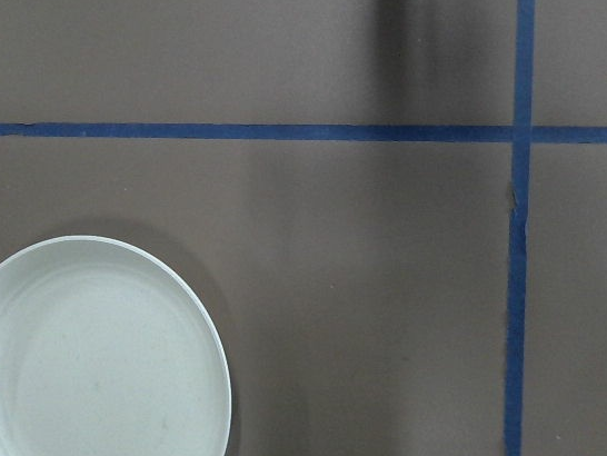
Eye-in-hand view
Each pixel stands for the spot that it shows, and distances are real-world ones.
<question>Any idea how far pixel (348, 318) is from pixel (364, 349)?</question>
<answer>Just about 2 cm.</answer>
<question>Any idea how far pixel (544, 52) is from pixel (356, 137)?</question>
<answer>Just about 12 cm.</answer>
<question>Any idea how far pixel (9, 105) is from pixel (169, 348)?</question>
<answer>Just about 21 cm.</answer>
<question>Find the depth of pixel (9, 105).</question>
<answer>Depth: 37 cm.</answer>
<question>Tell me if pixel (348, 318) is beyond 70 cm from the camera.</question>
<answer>no</answer>
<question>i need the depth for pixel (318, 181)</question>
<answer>Pixel (318, 181) sits about 33 cm away.</answer>
